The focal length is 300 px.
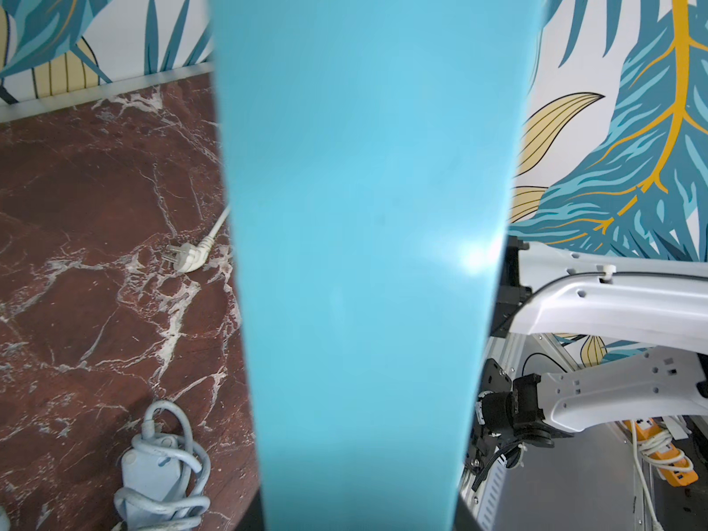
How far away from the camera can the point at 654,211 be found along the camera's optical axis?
506 mm

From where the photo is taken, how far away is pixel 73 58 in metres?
0.385

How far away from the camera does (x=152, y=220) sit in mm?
388

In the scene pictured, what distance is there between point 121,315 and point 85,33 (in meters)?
0.337

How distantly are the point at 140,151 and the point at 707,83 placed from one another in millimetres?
778

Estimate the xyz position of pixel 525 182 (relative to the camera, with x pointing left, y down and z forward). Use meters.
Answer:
(-0.347, -0.157, 0.596)

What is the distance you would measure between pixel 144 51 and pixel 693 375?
2.517 ft

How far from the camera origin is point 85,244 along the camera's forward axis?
0.343m

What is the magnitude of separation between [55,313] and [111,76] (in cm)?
33.4

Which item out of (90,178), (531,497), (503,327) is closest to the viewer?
(503,327)

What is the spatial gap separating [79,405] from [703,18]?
0.835m

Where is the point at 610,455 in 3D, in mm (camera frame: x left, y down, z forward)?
(-612, 424, 704)

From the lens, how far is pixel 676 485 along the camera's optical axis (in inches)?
26.88

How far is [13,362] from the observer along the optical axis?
284 millimetres

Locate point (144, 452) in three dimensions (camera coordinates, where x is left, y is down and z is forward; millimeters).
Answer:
(189, 158, 270)

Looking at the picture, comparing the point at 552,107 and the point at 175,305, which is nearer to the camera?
the point at 175,305

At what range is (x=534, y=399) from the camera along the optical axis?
0.438 meters

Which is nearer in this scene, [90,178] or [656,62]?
[90,178]

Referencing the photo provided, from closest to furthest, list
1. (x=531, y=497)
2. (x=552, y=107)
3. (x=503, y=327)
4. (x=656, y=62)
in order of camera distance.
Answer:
(x=503, y=327)
(x=656, y=62)
(x=552, y=107)
(x=531, y=497)

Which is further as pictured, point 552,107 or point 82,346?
point 552,107

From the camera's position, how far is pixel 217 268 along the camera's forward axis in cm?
40.8

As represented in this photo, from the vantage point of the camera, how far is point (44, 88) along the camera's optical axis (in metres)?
0.384

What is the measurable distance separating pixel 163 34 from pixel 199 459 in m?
0.546
